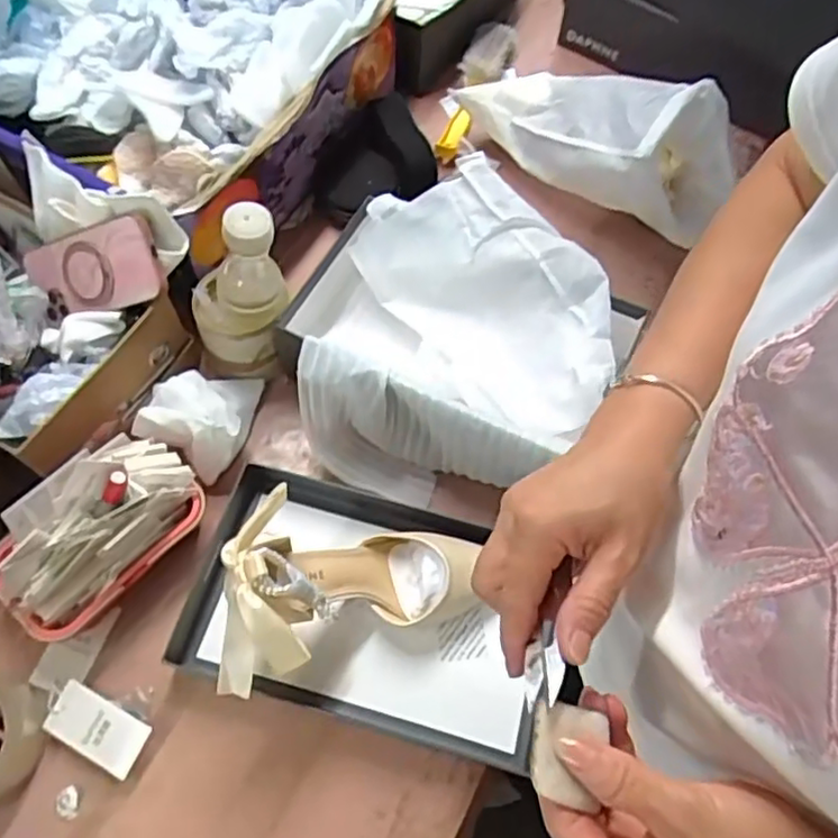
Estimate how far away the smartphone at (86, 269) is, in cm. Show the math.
Edge pixels: (29, 278), (152, 237)
Actual size parallel to the image plane ≈ 11.5 cm
Size in pixels = √((152 - 29)² + (278 - 237)²) = 130 px
Focal length ≈ 720 px
Depth = focal length × actual size / size in pixels = 720 × 11.5 / 130 = 63.7 cm
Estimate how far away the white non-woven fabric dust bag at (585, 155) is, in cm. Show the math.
Edge pixels: (452, 92), (713, 214)
Actual size parallel to the image plane ≈ 30.2 cm
Size in pixels = √((713 - 452)² + (214 - 92)²) = 288 px
Depth = focal length × actual size / size in pixels = 720 × 30.2 / 288 = 75.5 cm
